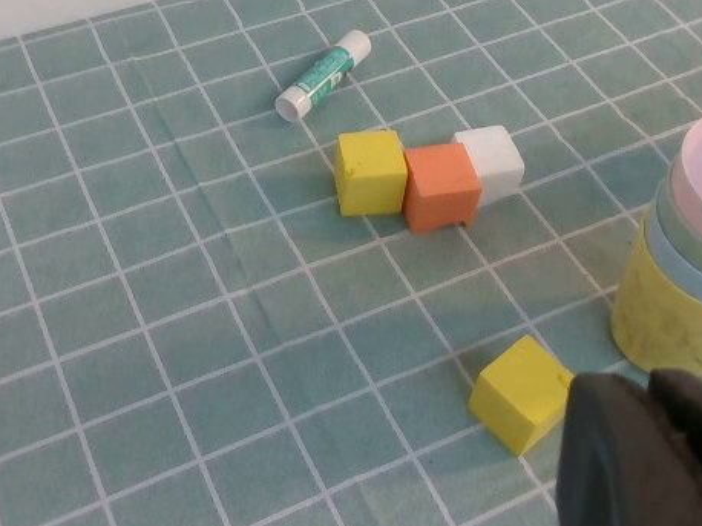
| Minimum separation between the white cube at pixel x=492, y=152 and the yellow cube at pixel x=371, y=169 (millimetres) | 36 |
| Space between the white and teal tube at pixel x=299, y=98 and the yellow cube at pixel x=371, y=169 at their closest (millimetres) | 50 |
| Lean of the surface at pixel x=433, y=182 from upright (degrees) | 86 |
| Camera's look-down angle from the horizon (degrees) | 54 |
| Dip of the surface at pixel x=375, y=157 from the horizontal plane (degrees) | 3 |
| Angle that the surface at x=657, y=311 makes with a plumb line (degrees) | 7 |
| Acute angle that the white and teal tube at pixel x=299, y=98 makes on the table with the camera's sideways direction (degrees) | 54 |
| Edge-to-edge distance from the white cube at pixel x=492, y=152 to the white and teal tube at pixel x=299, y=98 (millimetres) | 89 |
